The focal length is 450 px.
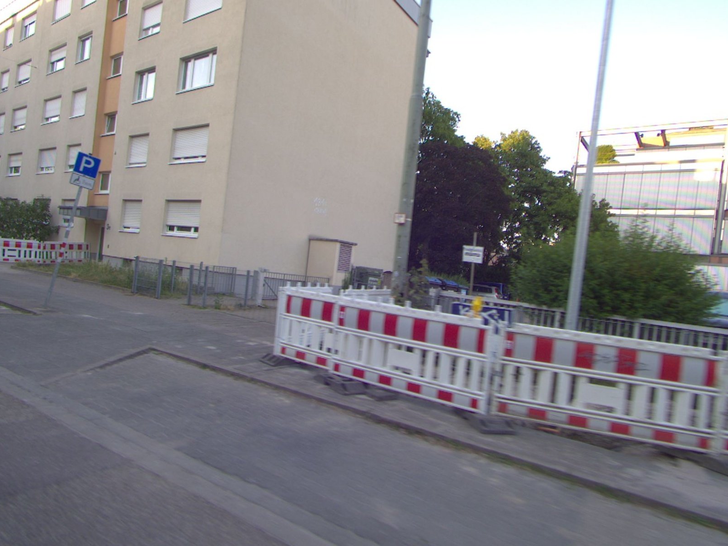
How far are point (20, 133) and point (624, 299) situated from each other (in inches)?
1350

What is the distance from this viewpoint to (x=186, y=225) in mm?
17731

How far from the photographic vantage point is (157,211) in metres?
18.8

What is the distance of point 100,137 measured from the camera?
22.8 meters

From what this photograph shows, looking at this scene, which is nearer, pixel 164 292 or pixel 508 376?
pixel 508 376

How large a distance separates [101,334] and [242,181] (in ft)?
32.8

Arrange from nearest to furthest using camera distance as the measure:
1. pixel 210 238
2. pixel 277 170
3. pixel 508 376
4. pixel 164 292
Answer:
pixel 508 376, pixel 164 292, pixel 210 238, pixel 277 170

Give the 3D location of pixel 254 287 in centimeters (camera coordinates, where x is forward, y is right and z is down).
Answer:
(1588, -385, 50)

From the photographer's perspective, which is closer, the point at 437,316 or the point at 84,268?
the point at 437,316

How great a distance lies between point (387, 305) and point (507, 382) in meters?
2.53

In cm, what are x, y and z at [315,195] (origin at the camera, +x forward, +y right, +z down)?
(1980, -211, -324)

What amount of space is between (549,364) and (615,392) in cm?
317

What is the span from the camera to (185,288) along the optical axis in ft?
50.6

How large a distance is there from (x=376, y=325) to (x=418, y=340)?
23.7 inches

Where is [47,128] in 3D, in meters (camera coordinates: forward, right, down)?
(26.14, -17.80, -7.85)

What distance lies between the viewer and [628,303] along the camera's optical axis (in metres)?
8.15

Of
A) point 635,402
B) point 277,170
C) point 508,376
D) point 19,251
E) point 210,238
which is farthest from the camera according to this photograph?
point 19,251

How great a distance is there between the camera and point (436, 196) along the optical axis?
82.3ft

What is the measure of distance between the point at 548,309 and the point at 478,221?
1740cm

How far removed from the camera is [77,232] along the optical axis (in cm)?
2296

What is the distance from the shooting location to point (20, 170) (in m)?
28.5

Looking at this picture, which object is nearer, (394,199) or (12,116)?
(394,199)

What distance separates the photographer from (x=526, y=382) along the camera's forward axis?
24.7ft
